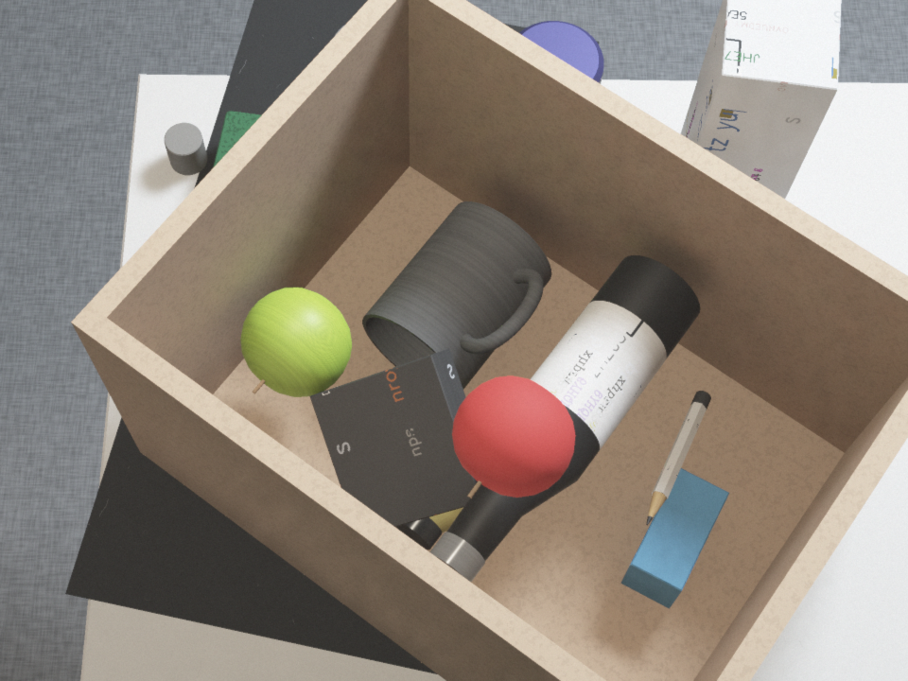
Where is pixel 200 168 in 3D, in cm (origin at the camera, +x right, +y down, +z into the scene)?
(-18.7, -12.6, 109.0)

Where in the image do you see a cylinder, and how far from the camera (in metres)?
(185, 148), 1.066 metres

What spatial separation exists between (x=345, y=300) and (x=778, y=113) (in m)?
0.33

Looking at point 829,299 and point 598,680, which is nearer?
point 598,680

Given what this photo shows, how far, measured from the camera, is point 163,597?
3.181 feet

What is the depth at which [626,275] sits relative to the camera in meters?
0.93

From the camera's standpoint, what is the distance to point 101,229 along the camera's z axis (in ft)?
6.35

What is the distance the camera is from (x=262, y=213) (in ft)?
2.98

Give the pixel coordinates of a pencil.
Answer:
(678, 452)

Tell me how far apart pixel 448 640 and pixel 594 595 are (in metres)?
0.16

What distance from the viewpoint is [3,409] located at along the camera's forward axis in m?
1.83

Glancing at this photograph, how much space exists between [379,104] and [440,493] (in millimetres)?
259

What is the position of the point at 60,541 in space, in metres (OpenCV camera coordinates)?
(-0.471, 0.240, 1.771)

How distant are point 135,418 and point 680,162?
36.5 centimetres

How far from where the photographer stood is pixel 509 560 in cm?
98.2

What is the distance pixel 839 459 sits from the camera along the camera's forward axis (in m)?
1.01

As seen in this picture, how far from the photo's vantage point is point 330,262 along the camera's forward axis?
1064 mm

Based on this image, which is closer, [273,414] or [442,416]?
[442,416]

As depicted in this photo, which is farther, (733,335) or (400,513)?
(733,335)
